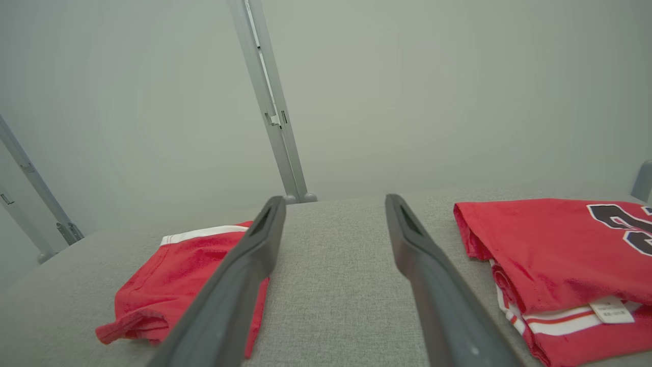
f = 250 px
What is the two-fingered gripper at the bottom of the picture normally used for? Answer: It is used for grasping and moving objects.
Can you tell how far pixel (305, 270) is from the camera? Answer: Roughly 12.1 inches.
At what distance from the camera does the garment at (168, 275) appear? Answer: Roughly 11.2 inches.
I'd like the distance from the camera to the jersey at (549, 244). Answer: Roughly 9.6 inches.
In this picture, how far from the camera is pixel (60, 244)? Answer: Roughly 40.6 inches.
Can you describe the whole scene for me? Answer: A grey, textured surface stretches out in front of a plain pale wall or panel with grey metal posts. A folded red cloth item with a white edge lies on the left, and a red garment with white stripes and dark, white-edged markings lies on the right. Two dark gripper fingers reach in from the bottom of the view, with nothing held between them.
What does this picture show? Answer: Two pieces of folded red fabric with white details lie on a grey surface, seen between the two dark fingers of a gripper.
